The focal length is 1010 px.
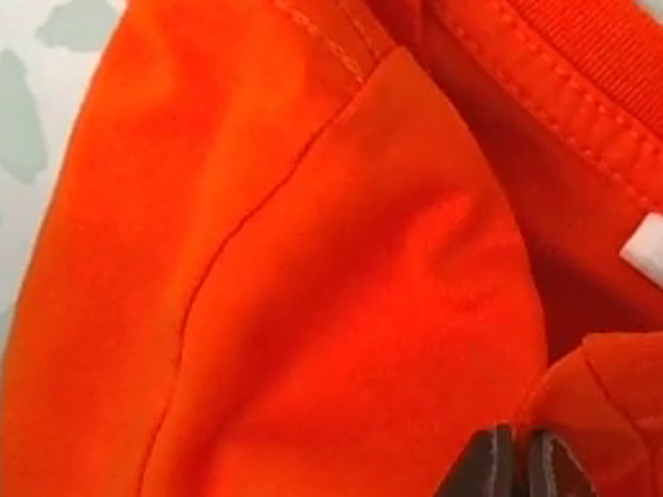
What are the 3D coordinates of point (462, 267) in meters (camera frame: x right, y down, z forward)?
(0.022, 0.003, 0.170)

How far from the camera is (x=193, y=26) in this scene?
0.191 m

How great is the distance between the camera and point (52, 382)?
8.71 inches

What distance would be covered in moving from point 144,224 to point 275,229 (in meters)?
0.039

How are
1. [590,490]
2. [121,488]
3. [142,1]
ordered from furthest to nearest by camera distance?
[121,488] > [142,1] > [590,490]

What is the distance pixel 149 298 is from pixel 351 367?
0.049m

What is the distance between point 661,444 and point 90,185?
0.120 metres

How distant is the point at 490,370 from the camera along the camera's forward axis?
167 millimetres

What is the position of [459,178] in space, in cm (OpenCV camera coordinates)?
(2.1, -1.2, 16.8)

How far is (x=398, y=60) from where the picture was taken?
0.166 m

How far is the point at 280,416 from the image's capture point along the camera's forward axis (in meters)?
0.187

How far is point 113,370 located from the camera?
0.705 feet

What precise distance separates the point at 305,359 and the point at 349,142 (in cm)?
4.1

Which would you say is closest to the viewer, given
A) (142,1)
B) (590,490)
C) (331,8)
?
(590,490)

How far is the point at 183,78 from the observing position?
19.4 centimetres

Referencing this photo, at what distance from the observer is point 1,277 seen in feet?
0.790

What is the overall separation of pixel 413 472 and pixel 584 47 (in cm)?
8.0

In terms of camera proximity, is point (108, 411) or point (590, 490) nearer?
point (590, 490)

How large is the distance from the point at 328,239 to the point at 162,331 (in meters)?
0.048

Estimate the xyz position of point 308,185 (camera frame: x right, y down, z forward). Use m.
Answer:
(-0.003, -0.010, 0.172)

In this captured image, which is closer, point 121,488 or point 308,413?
point 308,413

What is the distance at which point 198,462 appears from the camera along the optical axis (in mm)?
197

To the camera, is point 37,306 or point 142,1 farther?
point 37,306
